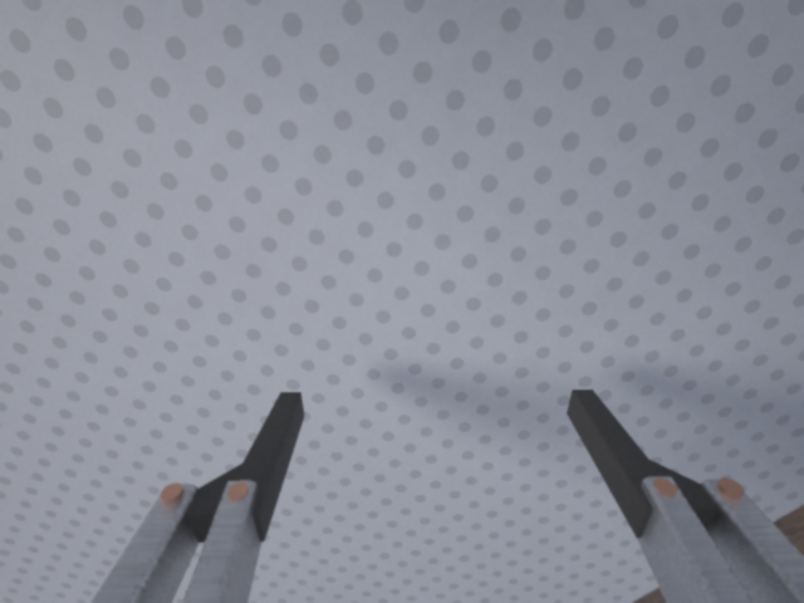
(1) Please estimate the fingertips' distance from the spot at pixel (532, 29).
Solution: 112 mm
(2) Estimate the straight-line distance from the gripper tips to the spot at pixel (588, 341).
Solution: 66 mm
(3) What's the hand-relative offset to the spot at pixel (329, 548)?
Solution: 49 mm to the left, 119 mm down, 26 mm forward
